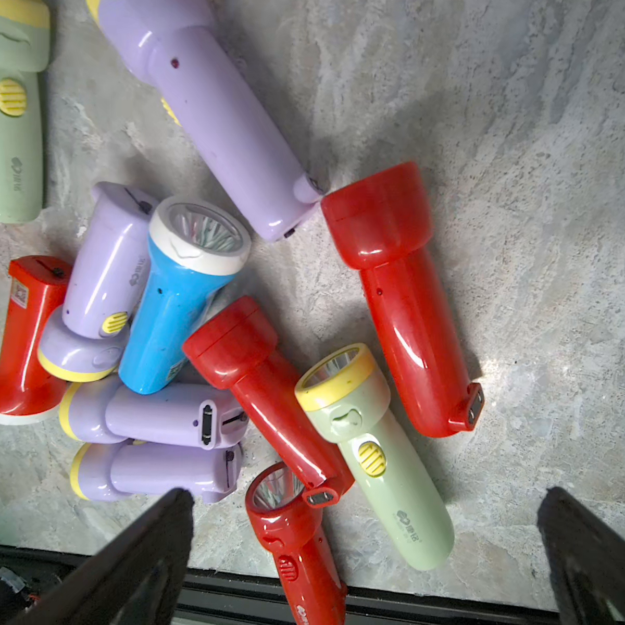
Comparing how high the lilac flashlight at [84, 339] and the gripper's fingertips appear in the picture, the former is higher.
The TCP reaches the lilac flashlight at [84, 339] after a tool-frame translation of 174mm left, 26mm down and 124mm forward.
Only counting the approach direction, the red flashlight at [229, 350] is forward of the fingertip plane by 95mm.
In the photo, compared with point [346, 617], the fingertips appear higher.
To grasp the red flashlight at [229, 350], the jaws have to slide left.
